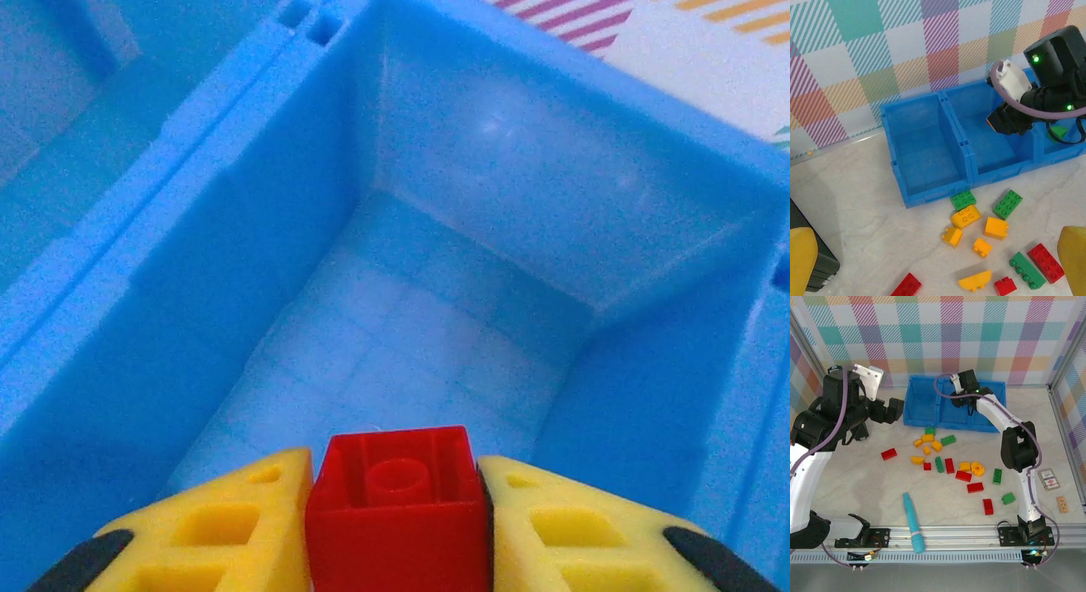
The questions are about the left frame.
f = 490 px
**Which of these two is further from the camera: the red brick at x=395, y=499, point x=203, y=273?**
point x=203, y=273

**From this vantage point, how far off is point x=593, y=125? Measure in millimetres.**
144 mm

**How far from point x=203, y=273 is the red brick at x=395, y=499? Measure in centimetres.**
9.2 cm

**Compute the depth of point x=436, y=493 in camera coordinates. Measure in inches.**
3.2 in

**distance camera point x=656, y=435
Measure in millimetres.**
131 mm

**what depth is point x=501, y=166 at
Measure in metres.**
0.180 m

